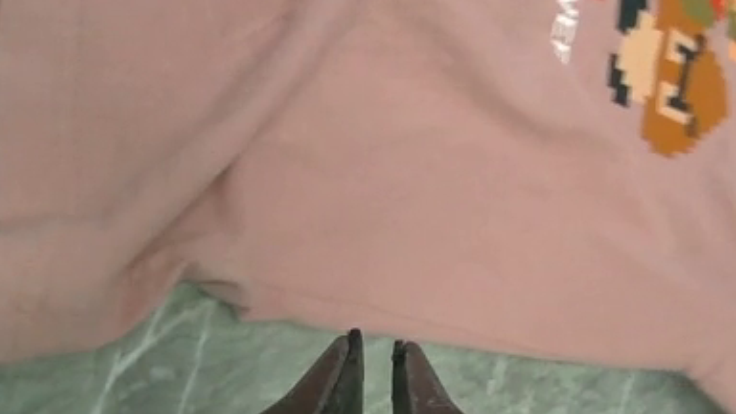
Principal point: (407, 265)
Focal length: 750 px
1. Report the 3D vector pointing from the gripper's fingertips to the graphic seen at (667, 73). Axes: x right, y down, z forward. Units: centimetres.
[16.7, -13.6, 31.2]
